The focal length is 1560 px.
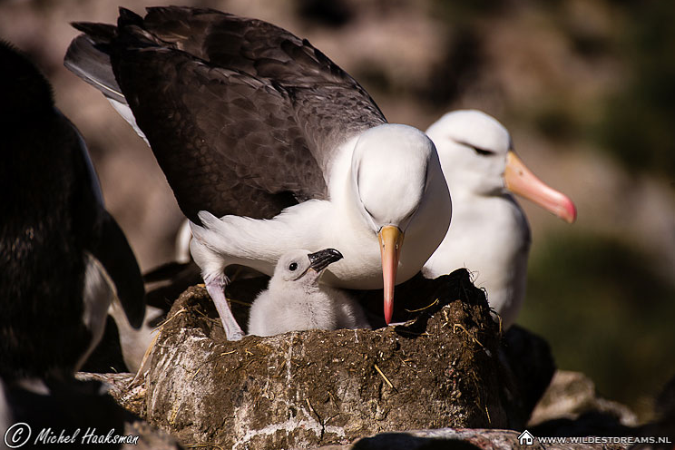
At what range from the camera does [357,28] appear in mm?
24750

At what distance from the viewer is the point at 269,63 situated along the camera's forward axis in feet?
31.3

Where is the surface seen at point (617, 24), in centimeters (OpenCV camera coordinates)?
(532, -380, 2962)

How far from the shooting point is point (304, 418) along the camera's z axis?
677 cm

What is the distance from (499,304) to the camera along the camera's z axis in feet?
31.5

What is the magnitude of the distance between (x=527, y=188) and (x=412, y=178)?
11.3 feet

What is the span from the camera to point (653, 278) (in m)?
22.8

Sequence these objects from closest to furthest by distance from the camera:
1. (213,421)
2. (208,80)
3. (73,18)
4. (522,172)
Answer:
(213,421) → (208,80) → (522,172) → (73,18)

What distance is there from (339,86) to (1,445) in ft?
16.1

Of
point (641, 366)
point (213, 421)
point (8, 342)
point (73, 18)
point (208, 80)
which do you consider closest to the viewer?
point (8, 342)

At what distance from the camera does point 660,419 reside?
17.8 feet

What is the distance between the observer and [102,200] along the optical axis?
6266mm

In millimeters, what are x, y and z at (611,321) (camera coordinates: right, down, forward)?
(3723, 1311, 21154)

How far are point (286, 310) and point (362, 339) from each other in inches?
49.6

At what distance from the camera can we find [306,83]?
9336mm

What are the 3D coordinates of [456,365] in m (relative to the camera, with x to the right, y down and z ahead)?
(0.55, 0.64, 7.13)

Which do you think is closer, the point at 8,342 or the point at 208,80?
the point at 8,342

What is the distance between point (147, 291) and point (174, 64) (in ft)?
6.18

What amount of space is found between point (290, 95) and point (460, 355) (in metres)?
2.09

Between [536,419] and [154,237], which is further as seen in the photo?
[154,237]

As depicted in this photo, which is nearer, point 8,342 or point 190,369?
point 8,342

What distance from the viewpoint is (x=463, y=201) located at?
10343mm

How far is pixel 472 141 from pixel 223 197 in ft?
8.87
